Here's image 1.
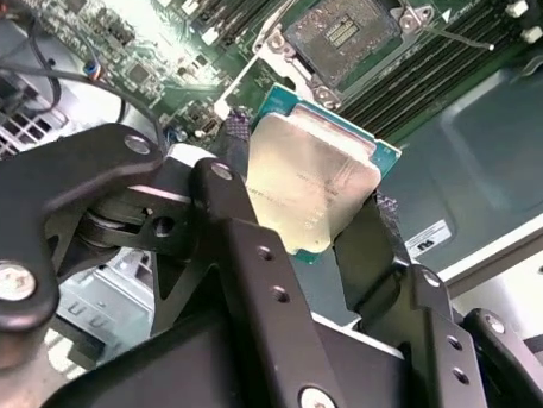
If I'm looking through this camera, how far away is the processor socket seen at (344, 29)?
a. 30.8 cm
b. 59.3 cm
a

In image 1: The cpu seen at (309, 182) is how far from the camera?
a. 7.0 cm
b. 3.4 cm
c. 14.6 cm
c

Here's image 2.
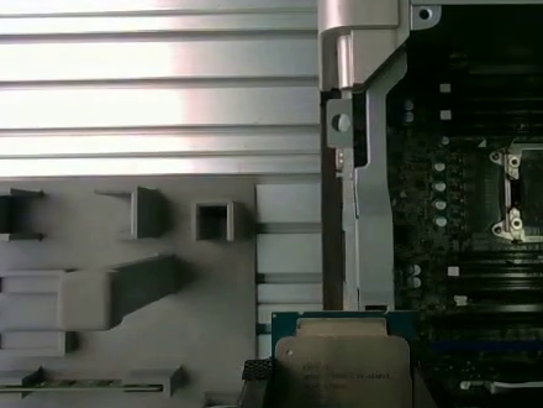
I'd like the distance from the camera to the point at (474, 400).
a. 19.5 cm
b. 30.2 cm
b

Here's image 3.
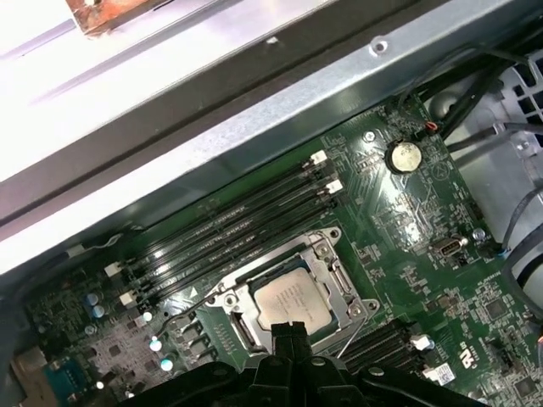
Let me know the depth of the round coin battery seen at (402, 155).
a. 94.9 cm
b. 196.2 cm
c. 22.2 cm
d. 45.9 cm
c

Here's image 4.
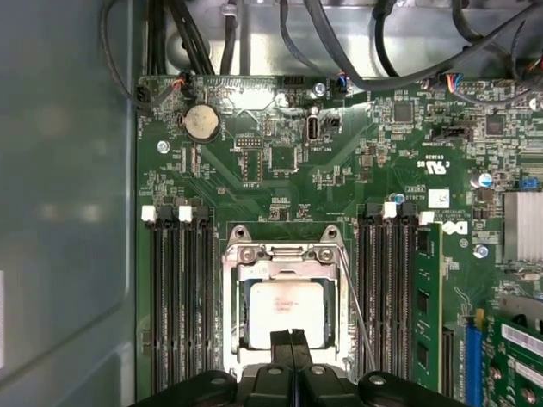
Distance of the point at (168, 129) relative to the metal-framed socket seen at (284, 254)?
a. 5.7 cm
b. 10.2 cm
b

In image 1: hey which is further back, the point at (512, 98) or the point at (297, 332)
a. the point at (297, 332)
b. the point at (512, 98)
b

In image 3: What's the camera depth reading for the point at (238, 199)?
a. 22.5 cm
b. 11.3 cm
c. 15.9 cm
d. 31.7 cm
a

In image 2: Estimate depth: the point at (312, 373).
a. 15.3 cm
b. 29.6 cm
a

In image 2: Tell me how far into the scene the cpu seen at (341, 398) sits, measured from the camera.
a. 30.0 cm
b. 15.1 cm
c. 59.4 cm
b

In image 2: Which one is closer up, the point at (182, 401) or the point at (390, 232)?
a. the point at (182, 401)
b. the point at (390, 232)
b

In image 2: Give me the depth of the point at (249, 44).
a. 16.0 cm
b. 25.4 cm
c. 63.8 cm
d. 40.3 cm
d

